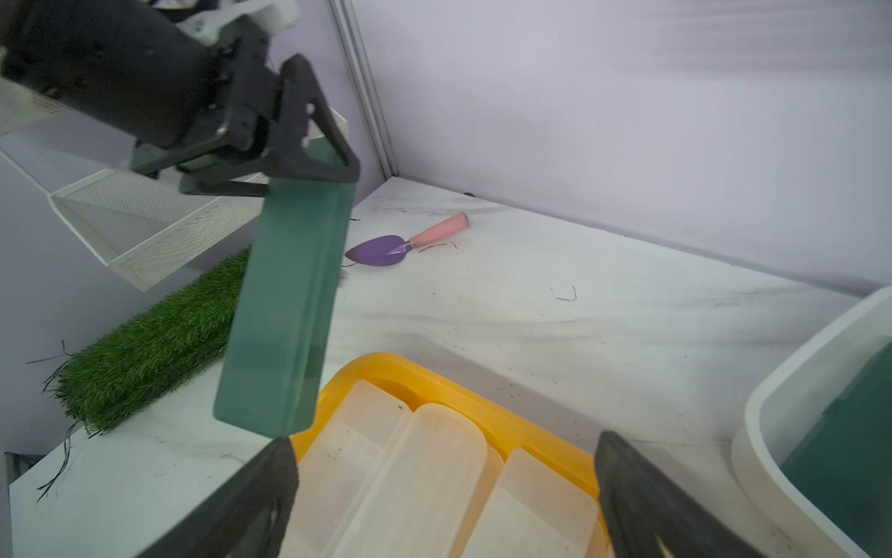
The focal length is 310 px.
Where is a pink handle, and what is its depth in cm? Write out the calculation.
Position in the image: (456, 223)
Edge pixels: (410, 244), (467, 218)
Span in pixels = √((467 − 410)² + (244 − 218)²) = 63 px
Real span ≈ 10.2 cm
Depth = focal length × real span ÷ span in pixels = 310 × 10.2 ÷ 63 = 50.2 cm
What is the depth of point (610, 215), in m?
0.490
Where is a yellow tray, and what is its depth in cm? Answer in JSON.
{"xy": [410, 382], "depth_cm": 30.4}
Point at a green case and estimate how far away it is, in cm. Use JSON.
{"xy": [267, 392], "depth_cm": 20.1}
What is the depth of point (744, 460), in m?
0.231
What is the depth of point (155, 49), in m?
0.138
